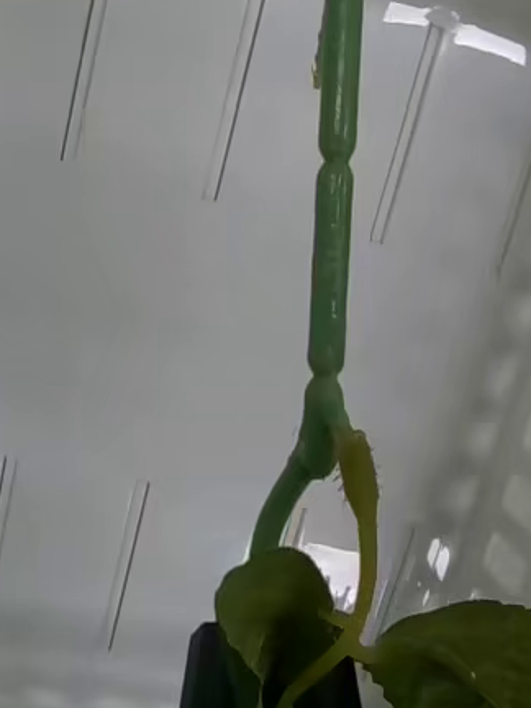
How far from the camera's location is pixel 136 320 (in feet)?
0.729

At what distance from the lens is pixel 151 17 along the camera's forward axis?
0.196m

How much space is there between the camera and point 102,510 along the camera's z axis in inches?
9.46

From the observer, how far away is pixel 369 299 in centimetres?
23.2

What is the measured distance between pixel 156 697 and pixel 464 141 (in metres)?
0.244

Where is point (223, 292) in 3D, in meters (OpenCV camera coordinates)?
(-0.014, -0.021, 0.222)

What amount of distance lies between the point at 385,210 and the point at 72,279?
11.0 centimetres

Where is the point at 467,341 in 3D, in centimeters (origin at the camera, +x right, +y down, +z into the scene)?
(7.6, -0.5, 24.4)

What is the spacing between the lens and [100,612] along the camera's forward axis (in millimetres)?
252

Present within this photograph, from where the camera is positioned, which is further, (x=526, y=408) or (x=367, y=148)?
(x=526, y=408)

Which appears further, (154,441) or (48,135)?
(154,441)

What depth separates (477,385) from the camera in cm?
25.0

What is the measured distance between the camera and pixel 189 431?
0.777ft

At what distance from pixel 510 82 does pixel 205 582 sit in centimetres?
21.6

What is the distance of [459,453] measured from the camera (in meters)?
0.257

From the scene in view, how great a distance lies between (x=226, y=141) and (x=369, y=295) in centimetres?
7.3

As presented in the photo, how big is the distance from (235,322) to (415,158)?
0.084 m

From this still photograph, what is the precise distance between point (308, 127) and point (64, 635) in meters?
0.210

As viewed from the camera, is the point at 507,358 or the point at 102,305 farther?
the point at 507,358

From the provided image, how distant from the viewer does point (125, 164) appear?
8.18 inches

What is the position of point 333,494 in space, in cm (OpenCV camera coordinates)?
(2.6, 5.4, 25.4)
